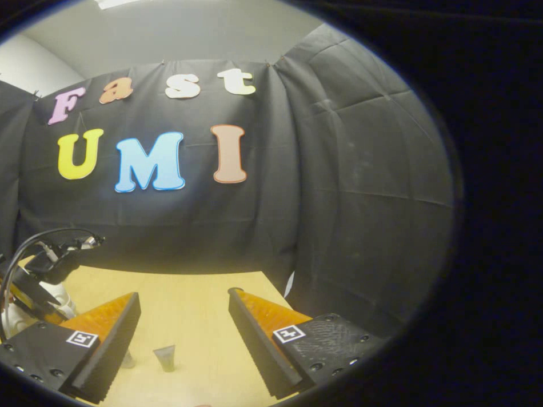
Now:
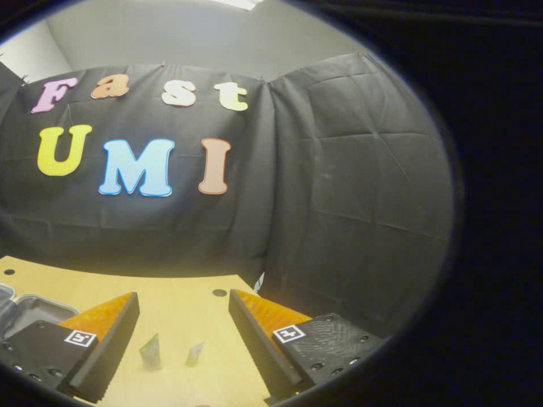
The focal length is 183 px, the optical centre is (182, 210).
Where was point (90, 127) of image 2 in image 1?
[101, 130]
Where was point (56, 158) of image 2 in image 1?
[74, 163]
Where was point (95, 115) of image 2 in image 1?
[106, 119]
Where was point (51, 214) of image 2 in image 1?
[73, 215]
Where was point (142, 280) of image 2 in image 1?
[158, 278]
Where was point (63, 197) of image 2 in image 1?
[83, 198]
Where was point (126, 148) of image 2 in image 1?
[137, 145]
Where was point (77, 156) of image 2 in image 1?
[93, 159]
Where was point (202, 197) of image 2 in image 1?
[219, 187]
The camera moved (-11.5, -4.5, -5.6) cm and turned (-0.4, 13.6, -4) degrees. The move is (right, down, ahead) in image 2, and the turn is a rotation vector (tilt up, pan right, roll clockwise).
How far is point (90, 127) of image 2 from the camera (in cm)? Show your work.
Match in image 1: (101, 130)
Lens distortion: too large to triangulate
Depth by eye ≈ 79.5 cm
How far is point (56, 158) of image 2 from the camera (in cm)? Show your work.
Match in image 1: (74, 163)
Lens distortion: too large to triangulate
Depth by eye ≈ 77.1 cm
